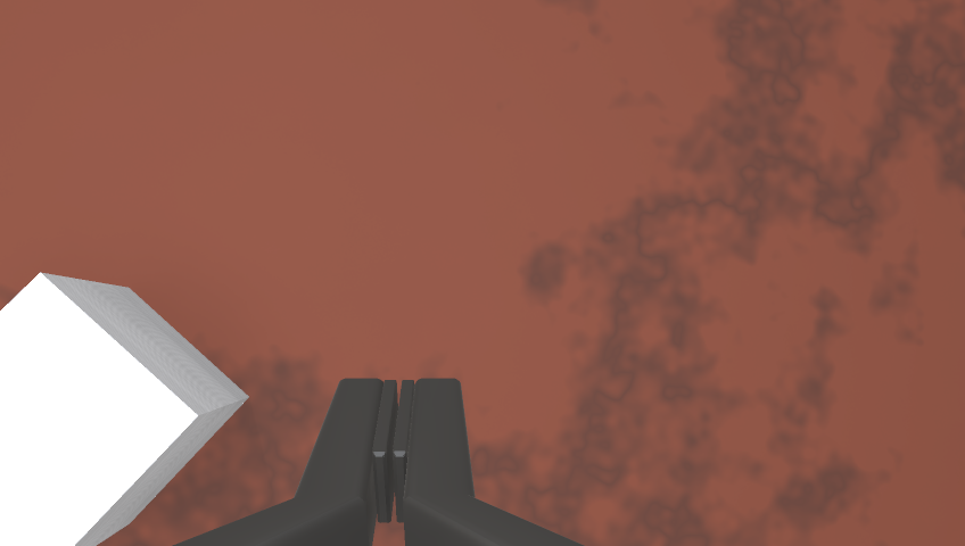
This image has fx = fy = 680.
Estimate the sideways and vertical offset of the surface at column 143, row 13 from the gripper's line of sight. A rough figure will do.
Left: 104 millimeters / up: 39 millimeters.

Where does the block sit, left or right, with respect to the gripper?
Left.

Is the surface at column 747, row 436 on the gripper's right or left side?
Right.

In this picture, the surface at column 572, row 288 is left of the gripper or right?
Right.

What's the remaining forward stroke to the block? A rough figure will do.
55 millimeters.

